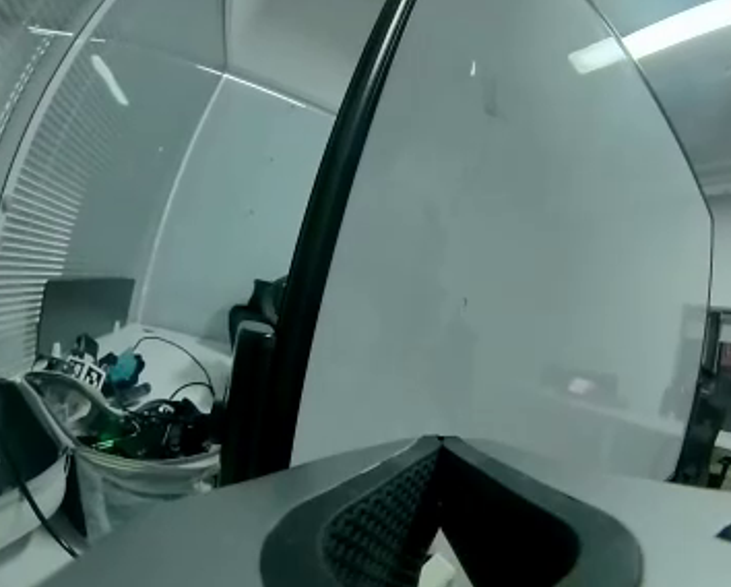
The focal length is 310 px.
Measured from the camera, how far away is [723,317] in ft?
5.20

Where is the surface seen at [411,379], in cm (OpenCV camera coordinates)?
(3.0, 5.9, 20.8)

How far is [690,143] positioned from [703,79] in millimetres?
674

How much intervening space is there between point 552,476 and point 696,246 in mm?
940

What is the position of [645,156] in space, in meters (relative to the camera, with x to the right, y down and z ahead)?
(0.452, -0.233, 0.358)

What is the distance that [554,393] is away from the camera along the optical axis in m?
0.28

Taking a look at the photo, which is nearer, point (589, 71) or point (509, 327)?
point (509, 327)

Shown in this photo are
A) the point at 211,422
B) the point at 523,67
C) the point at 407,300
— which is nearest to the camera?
the point at 211,422

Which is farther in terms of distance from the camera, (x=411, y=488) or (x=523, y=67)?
(x=523, y=67)

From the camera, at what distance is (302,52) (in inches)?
62.61

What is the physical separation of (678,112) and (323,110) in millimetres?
2702

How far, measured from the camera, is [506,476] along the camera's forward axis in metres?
0.07

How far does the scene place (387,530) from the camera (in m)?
0.08

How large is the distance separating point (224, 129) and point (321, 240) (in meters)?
2.05

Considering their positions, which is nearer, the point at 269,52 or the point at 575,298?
the point at 575,298

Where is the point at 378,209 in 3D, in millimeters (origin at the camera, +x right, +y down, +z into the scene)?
(7, -52, 192)

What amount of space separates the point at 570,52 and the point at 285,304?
1.387 ft

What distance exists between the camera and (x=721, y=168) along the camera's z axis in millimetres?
1455

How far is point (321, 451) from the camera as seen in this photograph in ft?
0.61

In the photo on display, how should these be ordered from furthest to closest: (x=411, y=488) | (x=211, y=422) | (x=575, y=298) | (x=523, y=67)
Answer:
(x=575, y=298), (x=523, y=67), (x=211, y=422), (x=411, y=488)

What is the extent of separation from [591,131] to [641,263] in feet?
0.74

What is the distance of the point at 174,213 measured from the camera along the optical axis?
5.687 feet

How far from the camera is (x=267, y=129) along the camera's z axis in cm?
184.5
